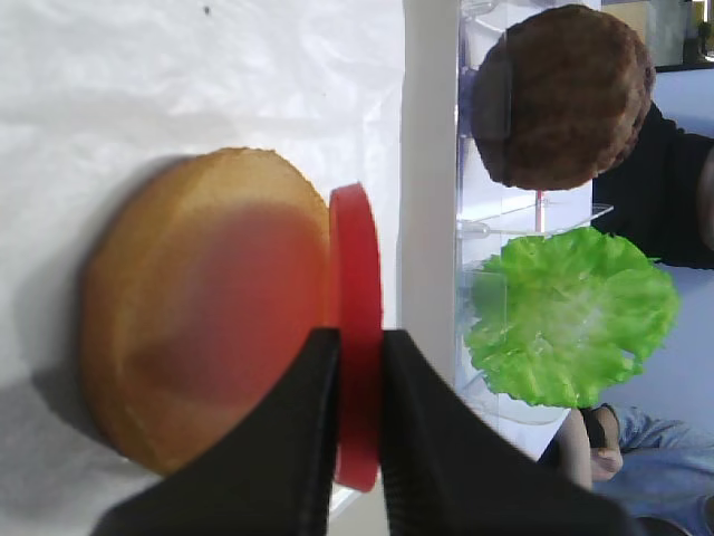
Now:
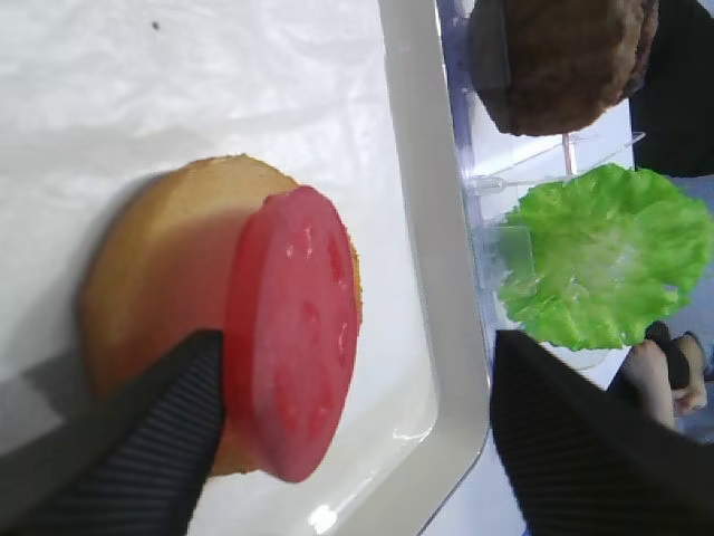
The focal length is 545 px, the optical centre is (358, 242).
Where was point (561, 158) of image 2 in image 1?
[533, 218]
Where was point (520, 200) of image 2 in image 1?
[502, 248]
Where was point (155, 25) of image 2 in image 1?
[207, 10]
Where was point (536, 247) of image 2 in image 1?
[509, 297]
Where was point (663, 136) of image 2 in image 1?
[607, 219]
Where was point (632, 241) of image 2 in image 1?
[599, 304]
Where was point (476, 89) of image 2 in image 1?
[475, 137]
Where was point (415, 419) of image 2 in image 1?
hidden
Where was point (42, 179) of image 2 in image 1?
[73, 137]
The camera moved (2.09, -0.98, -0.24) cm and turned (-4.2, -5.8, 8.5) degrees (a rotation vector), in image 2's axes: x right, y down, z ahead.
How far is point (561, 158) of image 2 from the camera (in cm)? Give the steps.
Same point in image 1: (533, 218)
Lens distortion: small
Corrected for the turn = (533, 218) rotated by (4.2, 5.8, -8.5) degrees = (589, 145)
Parallax in x = 589 - 561 = 28 px
Pixels from centre = 589 - 358 = 231 px
Depth = (focal length * move right - pixels from centre * move ahead) / parallax = (545 * 2.09 - 231 * (-0.24)) / 28 = (1139.05 - (-55.44)) / 28 = 1194.49 / 28 = 42.7 cm
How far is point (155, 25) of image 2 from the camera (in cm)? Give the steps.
Same point in image 1: (207, 10)
Lens distortion: small
Corrected for the turn = (207, 10) rotated by (4.2, 5.8, -8.5) degrees = (225, -10)
Parallax in x = 225 - 155 = 70 px
Pixels from centre = 225 - 358 = -133 px
Depth = (focal length * move right - pixels from centre * move ahead) / parallax = (545 * 2.09 - (-133) * (-0.24)) / 70 = (1139.05 - 31.92) / 70 = 1107.13 / 70 = 15.8 cm
